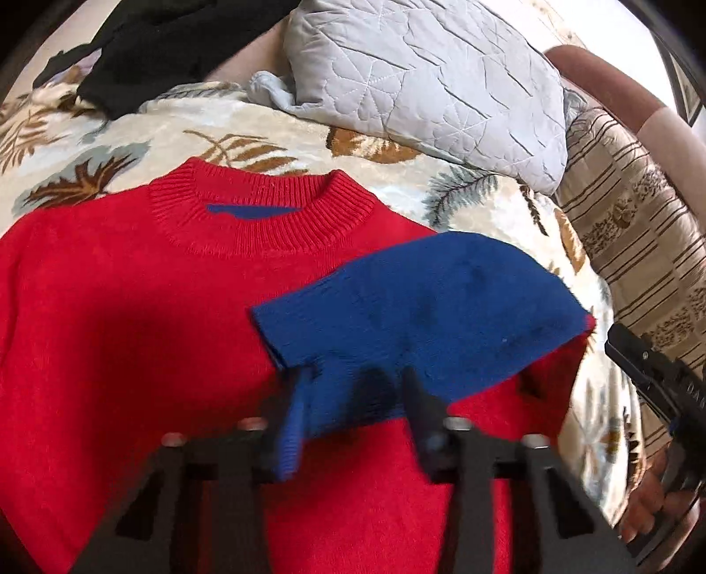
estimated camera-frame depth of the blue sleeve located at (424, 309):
0.143 m
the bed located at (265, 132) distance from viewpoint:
0.216 m
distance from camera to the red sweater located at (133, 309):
0.099 m
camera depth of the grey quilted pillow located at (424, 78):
0.219 m
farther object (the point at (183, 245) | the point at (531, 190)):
the point at (531, 190)
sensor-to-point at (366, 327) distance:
0.136 m
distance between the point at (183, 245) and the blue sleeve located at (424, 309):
0.137 m
